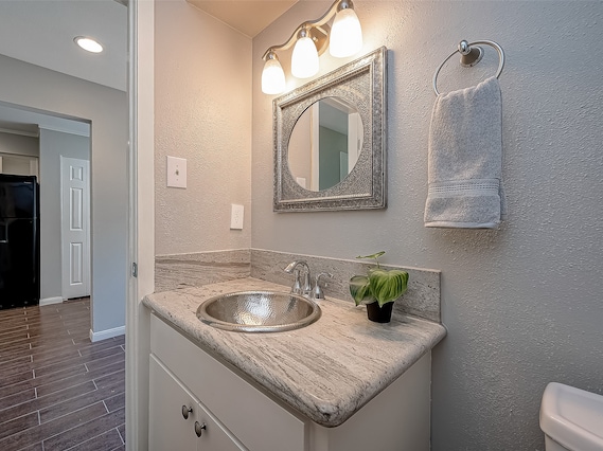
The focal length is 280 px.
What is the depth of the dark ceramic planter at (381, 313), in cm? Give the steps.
Edges: (366, 312), (392, 312)
Physical size ~ 7.5 cm
Apparent size = 392 - 366 = 26 px
Distance from the camera = focal length * physical size / apparent size = 280 * 7.5 / 26 = 80.8 cm
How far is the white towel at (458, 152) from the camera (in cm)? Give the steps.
Edges: (463, 88), (463, 228)
Physical size ~ 35.5 cm
Apparent size = 228 - 88 = 140 px
Distance from the camera = focal length * physical size / apparent size = 280 * 35.5 / 140 = 71.0 cm
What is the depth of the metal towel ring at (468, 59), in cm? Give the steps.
Edges: (432, 77), (505, 55)
Physical size ~ 19.9 cm
Apparent size = sqrt((505 - 432)**2 + (77 - 55)**2) = 76 px
Distance from the camera = focal length * physical size / apparent size = 280 * 19.9 / 76 = 73.3 cm
